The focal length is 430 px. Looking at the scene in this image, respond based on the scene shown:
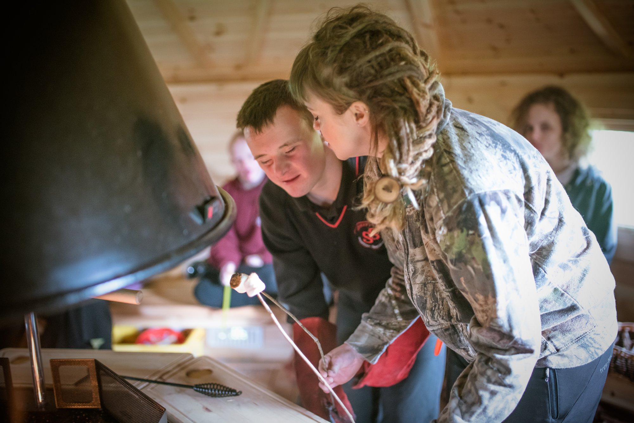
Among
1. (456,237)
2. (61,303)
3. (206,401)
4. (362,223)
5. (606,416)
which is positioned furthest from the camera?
(606,416)

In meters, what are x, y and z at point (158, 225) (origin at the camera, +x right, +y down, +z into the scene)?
(-0.18, 0.02, 0.49)

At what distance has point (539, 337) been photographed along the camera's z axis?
0.68 m

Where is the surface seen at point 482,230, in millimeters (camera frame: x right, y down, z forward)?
(235, 27, 607)

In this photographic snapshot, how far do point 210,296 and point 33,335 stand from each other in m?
1.76

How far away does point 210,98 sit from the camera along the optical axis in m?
3.28

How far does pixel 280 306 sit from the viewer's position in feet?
3.19

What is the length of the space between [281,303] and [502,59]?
221cm

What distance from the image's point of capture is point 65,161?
431 mm

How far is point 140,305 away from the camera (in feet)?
8.84

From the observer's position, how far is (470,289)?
66 cm

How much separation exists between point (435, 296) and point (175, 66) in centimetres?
296

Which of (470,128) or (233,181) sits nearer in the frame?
(470,128)

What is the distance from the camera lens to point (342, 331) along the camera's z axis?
1.42 m

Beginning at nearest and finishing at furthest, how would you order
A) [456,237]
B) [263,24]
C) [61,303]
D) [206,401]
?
[61,303] → [456,237] → [206,401] → [263,24]

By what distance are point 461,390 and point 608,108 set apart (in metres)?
2.54

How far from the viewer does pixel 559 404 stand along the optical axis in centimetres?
87

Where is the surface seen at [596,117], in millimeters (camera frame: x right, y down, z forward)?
(1718, -578, 2623)

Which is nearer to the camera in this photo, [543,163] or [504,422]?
[543,163]

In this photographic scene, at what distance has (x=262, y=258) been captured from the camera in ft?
9.11

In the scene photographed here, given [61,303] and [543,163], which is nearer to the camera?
[61,303]

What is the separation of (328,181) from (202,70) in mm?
2391

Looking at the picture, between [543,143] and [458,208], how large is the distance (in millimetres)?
1821
